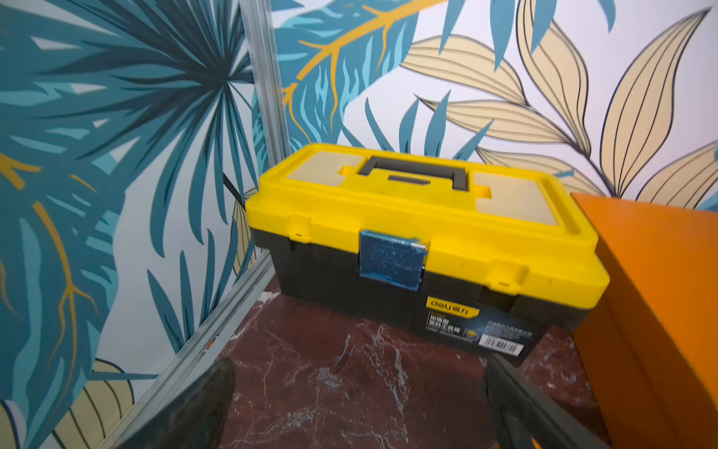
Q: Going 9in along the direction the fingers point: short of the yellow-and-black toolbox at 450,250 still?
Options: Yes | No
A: No
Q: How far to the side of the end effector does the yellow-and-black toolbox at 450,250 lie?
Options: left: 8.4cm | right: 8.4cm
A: right: 8.4cm
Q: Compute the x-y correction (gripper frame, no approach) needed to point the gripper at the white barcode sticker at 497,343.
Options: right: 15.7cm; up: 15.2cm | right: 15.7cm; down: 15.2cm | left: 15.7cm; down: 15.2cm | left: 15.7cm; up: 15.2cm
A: right: 15.7cm; down: 15.2cm
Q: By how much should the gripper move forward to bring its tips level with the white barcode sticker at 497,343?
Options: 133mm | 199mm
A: 133mm
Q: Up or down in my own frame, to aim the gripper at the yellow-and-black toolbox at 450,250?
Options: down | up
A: down
